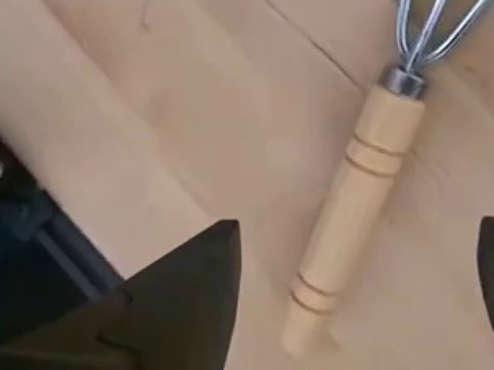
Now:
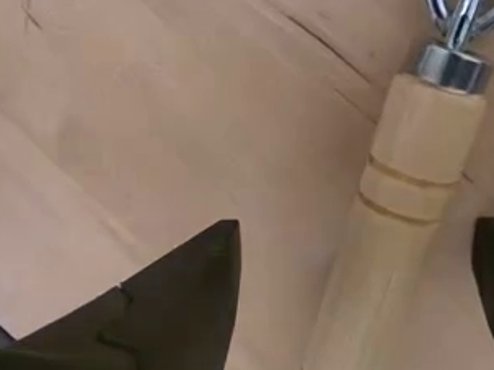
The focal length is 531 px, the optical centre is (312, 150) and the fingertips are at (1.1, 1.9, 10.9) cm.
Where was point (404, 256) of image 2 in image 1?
[371, 197]
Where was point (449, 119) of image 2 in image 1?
[403, 114]
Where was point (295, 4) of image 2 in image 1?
[317, 34]
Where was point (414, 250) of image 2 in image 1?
[380, 193]
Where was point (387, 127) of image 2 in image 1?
[366, 117]
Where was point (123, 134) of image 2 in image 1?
[194, 107]
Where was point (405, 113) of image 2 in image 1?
[377, 108]
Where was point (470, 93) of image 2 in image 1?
[416, 100]
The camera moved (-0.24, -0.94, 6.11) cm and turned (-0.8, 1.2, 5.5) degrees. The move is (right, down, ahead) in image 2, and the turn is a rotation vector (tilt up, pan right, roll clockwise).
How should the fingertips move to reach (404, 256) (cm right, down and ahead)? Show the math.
In image 1: (371, 197)
Lens distortion: small
Corrected for the turn = (371, 197) rotated by (0.8, -1.2, -5.5) degrees = (364, 184)
Disparity in y = 184 − 256 = -72 px
Pixels from centre = 184 − 150 = 34 px
Depth = (focal length × move down − pixels from centre × move ahead) ÷ disparity = (531 × (-0.94) − 34 × 6.11) ÷ (-72) = (-499.14 − 207.74) ÷ (-72) = -706.88 ÷ (-72) = 9.8 cm
Right of the camera = (x − centre x) × depth ÷ focal length = (404 − 312) × 9.8 ÷ 531 = 1.7 cm
Down from the camera = (y − centre y) × depth ÷ focal length = (256 − 150) × 9.8 ÷ 531 = 2.0 cm
From the fingertips = (right, down, depth) − fingertips = (1.7, 2.0, 9.8) − (1.1, 1.9, 10.9) = (0.6, 0.1, -1.1) cm
Is that point where the fingertips would close? yes
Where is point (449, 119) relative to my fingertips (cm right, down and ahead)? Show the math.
In image 1: (403, 114)
Lens distortion: small
Corrected for the turn = (403, 114) rotated by (0.8, -1.2, -5.5) degrees = (387, 99)
Disparity in x = 387 − 449 = -62 px
Pixels from centre = 387 − 312 = 75 px
Depth = (focal length × move right − pixels from centre × move ahead) ÷ disparity = (531 × (-0.24) − 75 × 6.11) ÷ (-62) = (-127.44 − 458.25) ÷ (-62) = -585.69 ÷ (-62) = 9.4 cm
Right of the camera = (x − centre x) × depth ÷ focal length = (449 − 312) × 9.4 ÷ 531 = 2.4 cm
Down from the camera = (y − centre y) × depth ÷ focal length = (119 − 150) × 9.4 ÷ 531 = -0.5 cm
From the fingertips = (right, down, depth) − fingertips = (2.4, -0.5, 9.4) − (1.1, 1.9, 10.9) = (1.3, -2.4, -1.5) cm
Is that point where the fingertips would close? no
